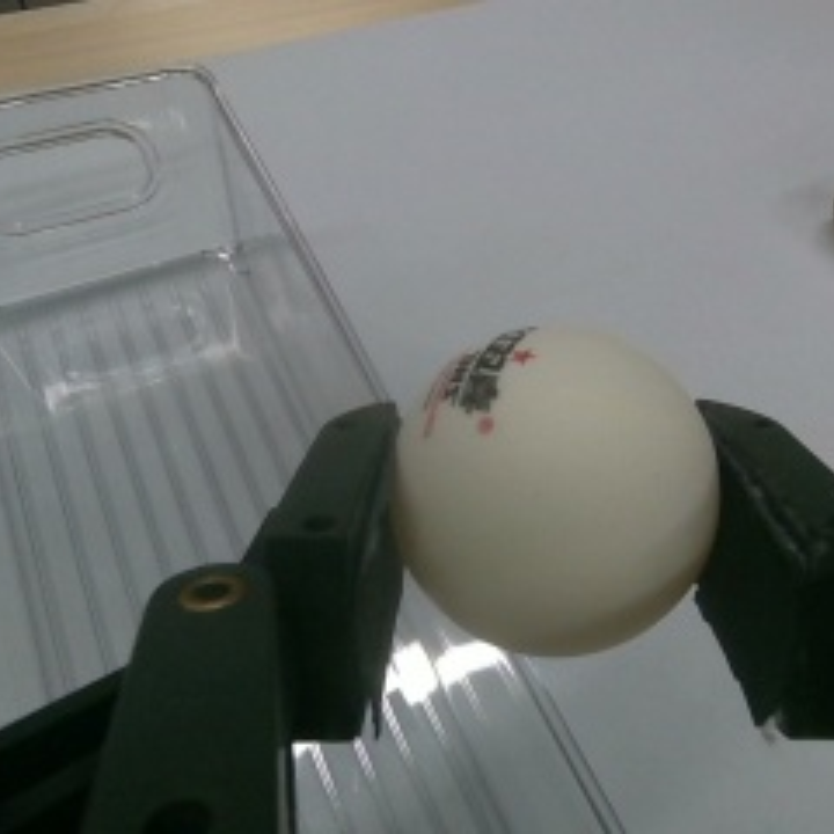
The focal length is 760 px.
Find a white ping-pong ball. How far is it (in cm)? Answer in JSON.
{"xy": [557, 460], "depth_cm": 6.8}
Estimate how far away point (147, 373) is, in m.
0.248
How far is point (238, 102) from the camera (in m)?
0.326
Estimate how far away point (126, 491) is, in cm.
22.5
